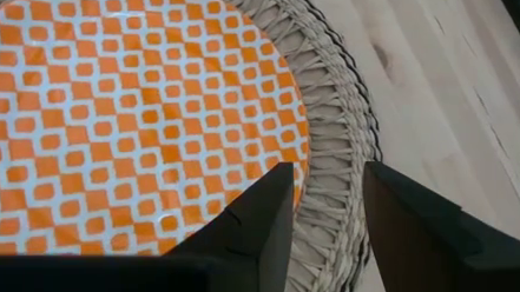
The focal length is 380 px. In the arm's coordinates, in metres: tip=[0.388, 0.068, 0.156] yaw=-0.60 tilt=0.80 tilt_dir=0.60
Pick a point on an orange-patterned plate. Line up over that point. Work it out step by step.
Orange-patterned plate: pixel (105, 110)
Spot straight below the gripper: (221, 223)
Gap right in the picture ≈ -0.080 m
Gap up in the picture ≈ 0.063 m
Picture right, in the arm's axes = (cos(yaw), sin(yaw)) = (cos(-0.60), sin(-0.60)) = (0.825, -0.565)
Picture up, in the arm's axes = (-sin(yaw), cos(yaw)) = (0.565, 0.825)
Move = gap right * picture right + gap up * picture up = -0.080 * (0.825, -0.565) + 0.063 * (0.565, 0.825) = (-0.030, 0.097) m
New position = tip + move = (0.388, 0.068) + (-0.030, 0.097) = (0.358, 0.165) m
Distance to move = sqrt((-0.030)^2 + 0.097^2) = 0.102 m
Lined up before the move (within 0.02 m)? 0.102 >= 0.02, so no
